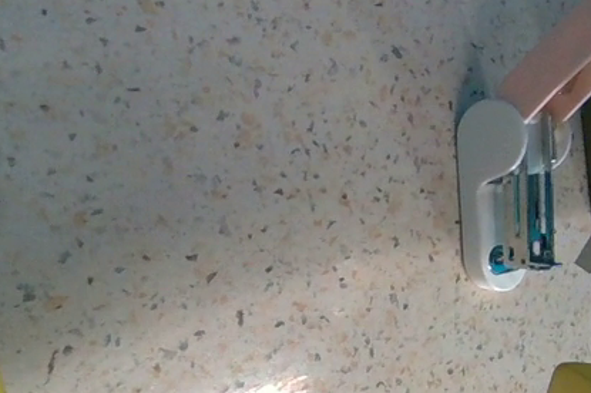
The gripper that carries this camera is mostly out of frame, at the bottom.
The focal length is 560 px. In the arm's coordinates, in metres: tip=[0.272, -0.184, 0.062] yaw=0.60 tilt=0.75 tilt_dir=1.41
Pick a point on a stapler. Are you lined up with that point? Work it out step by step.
Stapler: at (513, 138)
Spot straight below the gripper: (159, 333)
Gap right in the picture ≈ 0.107 m
Gap up in the picture ≈ 0.053 m
Picture right, in the arm's axes = (cos(yaw), sin(yaw)) = (cos(0.60), sin(0.60)) = (0.825, 0.565)
Picture up, in the arm's axes = (-sin(yaw), cos(yaw)) = (-0.565, 0.825)
Move = gap right * picture right + gap up * picture up = 0.107 * (0.825, 0.565) + 0.053 * (-0.565, 0.825) = (0.058, 0.104) m
Goal = tip + move = (0.272, -0.184) + (0.058, 0.104) = (0.330, -0.080) m
Length of the move = sqrt(0.058^2 + 0.104^2) = 0.119 m
Lined up (within 0.02 m)? 0.119 >= 0.02, so no
